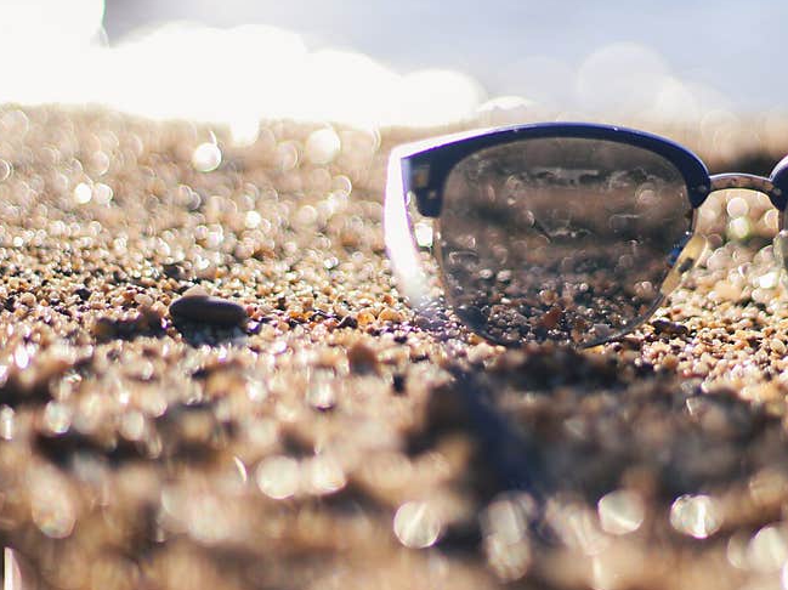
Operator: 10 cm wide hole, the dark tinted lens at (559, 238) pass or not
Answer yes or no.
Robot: Yes
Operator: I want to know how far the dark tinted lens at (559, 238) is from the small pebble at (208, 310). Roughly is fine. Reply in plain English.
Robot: Looks like 7 cm.
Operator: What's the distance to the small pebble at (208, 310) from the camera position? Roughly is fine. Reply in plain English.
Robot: Roughly 29 cm from the viewpoint.
